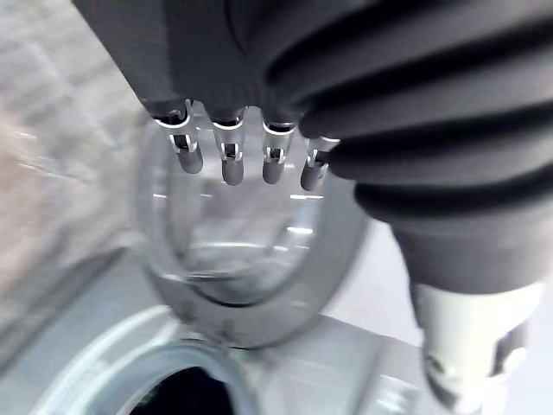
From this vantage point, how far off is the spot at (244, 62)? Roughly 2.7 inches
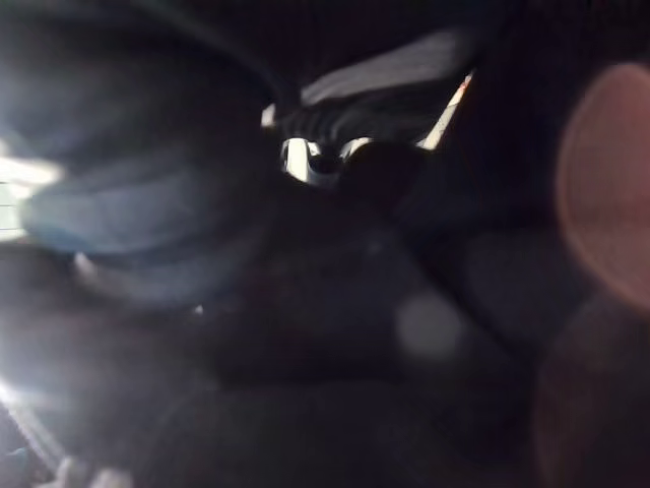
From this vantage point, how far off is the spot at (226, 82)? Roughly 2.0 inches
